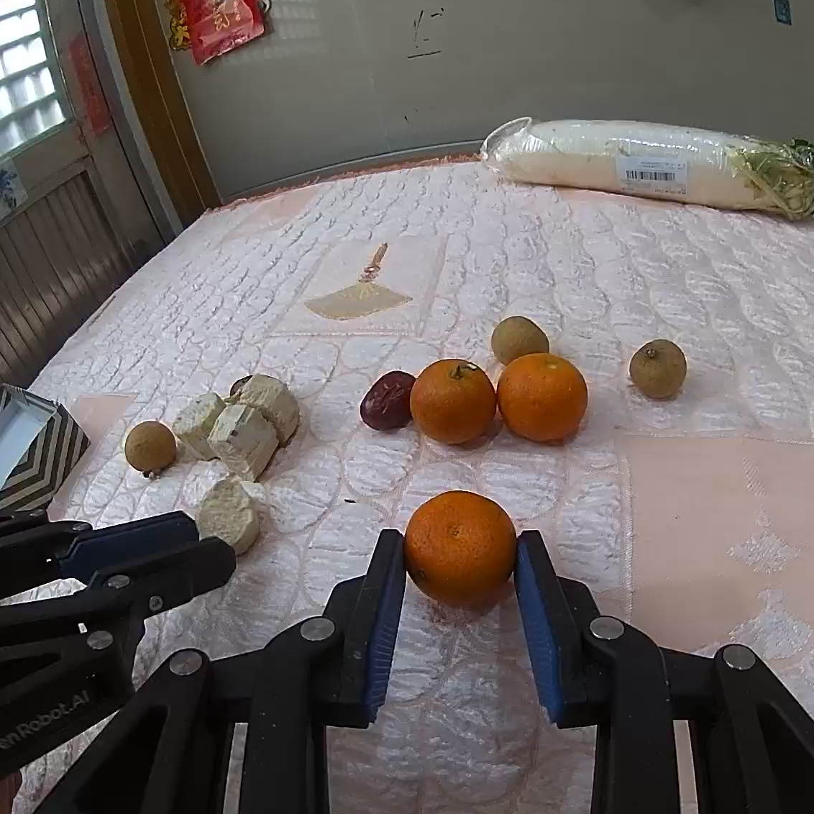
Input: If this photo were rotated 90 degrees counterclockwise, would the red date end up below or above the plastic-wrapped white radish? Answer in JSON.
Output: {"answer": "below"}
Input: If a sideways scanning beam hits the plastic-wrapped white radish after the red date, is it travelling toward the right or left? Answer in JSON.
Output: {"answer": "right"}
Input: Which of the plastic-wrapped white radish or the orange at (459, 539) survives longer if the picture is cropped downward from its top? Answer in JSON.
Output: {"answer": "the orange"}
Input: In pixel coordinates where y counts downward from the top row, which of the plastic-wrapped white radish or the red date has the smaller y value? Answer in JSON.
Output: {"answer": "the plastic-wrapped white radish"}
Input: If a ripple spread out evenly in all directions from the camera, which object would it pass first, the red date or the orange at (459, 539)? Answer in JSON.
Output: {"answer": "the orange"}
